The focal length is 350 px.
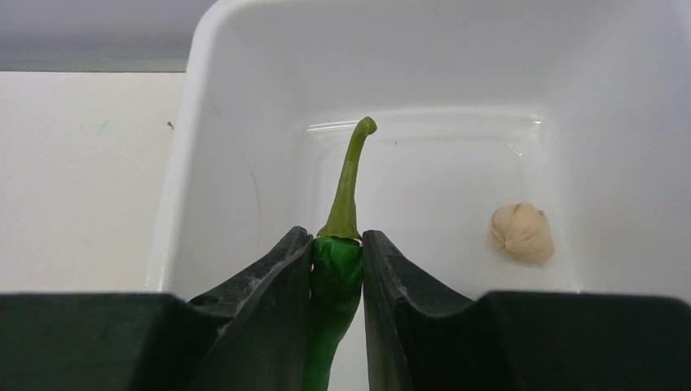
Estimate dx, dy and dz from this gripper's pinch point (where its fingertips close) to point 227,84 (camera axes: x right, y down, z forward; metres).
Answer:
(-0.078, -0.095, 0.097)

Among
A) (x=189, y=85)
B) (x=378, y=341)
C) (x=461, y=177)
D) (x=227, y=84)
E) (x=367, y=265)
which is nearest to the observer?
(x=378, y=341)

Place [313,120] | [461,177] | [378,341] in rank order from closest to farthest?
[378,341] < [461,177] < [313,120]

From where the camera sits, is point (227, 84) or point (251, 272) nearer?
point (251, 272)

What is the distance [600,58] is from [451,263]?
0.630 ft

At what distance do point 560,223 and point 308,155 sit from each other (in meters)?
0.239

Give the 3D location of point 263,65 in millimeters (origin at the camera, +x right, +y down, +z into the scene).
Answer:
(-63, -101, 277)

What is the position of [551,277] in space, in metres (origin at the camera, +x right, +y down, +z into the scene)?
(0.174, 0.070, 0.290)

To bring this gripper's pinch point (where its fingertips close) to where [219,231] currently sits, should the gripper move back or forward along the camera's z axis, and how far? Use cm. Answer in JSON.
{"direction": "forward", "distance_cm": 8.4}

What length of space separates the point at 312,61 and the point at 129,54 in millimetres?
296

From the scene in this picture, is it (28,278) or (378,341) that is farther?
(28,278)

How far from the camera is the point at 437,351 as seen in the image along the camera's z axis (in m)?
0.048

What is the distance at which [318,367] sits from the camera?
0.133 meters

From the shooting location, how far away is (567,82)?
290mm

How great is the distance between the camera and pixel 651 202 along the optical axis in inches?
8.54

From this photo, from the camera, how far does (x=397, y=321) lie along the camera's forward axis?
0.066m

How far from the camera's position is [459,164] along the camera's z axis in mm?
334

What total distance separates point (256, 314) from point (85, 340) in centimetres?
3.3

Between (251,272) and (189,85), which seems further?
(189,85)

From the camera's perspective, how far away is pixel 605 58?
0.250m

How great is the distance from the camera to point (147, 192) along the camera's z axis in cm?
36.8

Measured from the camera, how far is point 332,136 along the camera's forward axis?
0.361 m

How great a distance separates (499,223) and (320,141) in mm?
186

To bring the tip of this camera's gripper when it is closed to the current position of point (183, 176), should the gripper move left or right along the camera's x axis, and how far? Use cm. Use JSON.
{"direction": "left", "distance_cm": 9.0}

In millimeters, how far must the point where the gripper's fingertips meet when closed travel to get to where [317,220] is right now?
187

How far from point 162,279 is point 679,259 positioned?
0.940 ft

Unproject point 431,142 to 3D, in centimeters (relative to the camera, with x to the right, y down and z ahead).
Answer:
(8.7, -5.0, 34.5)
